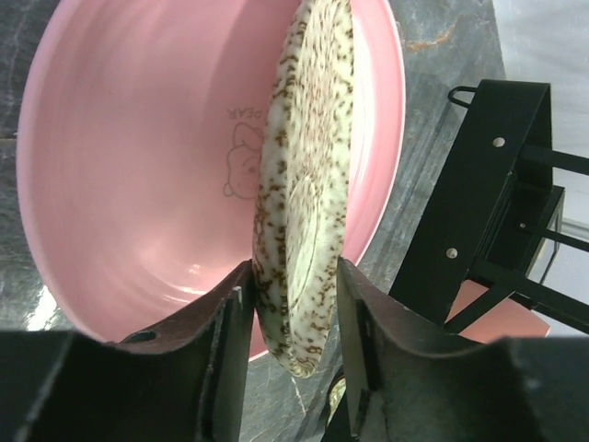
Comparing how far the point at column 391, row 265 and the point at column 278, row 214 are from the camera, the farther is the point at column 391, row 265.
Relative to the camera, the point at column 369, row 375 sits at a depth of 7.4 centimetres.
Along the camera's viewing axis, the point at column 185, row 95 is 14.1 centimetres out.
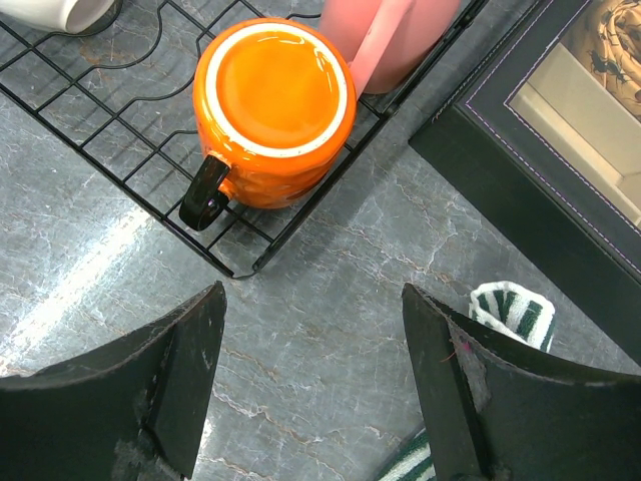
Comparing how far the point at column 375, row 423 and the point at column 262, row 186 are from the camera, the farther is the point at column 375, row 423.
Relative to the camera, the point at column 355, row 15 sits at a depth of 22.2 centimetres.
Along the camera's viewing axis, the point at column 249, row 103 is 19.3 centimetres out.
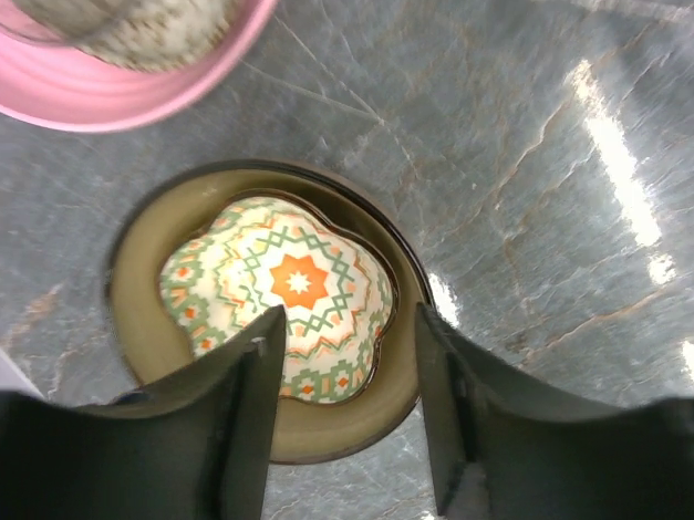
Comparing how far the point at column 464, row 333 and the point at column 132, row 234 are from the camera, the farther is the point at column 464, row 333.
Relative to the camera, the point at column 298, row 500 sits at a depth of 28.5 centimetres.
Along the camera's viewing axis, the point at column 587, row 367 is 22.3 centimetres out.
